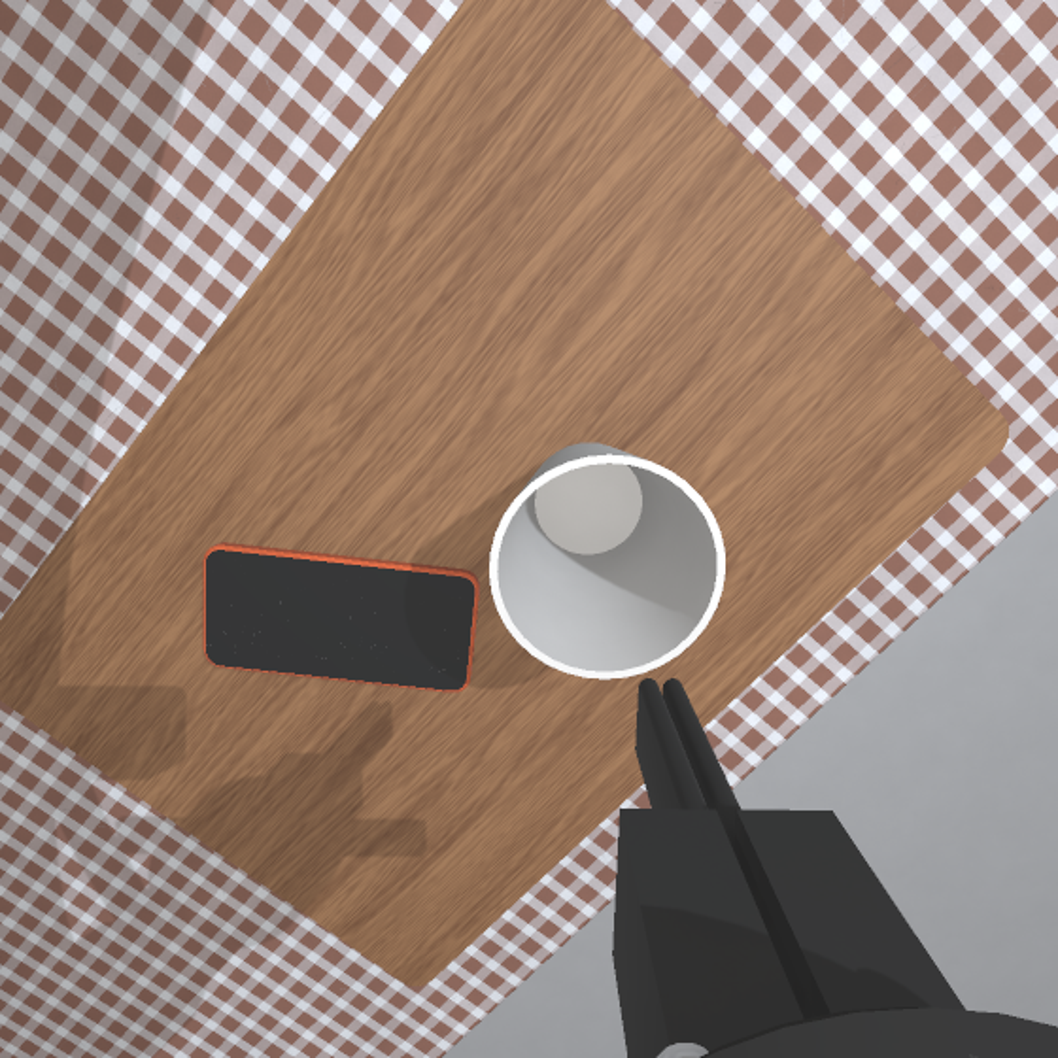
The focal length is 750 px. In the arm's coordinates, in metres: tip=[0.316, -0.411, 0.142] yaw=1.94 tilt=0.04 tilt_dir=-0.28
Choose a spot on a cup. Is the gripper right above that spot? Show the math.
Cup: pixel (607, 563)
Going straight down, the gripper lands at: (592, 497)
Gap right in the image ≈ 0.008 m
Gap up in the image ≈ -0.030 m
Image right, in the arm's axes = (cos(yaw), sin(yaw)) = (cos(1.94), sin(1.94)) = (-0.361, 0.933)
Image up, in the arm's axes = (-sin(yaw), cos(yaw)) = (-0.933, -0.361)
Move = gap right × image right + gap up × image up = 0.008 × (-0.361, 0.933) + (-0.030) × (-0.933, -0.361) = (0.025, 0.018) m
Target = tip + move = (0.316, -0.411) + (0.025, 0.018) = (0.341, -0.393) m
Distance to move = √(0.025² + 0.018²) = 0.031 m
Lined up (within 0.02 m)? 0.031 ≥ 0.02, so no
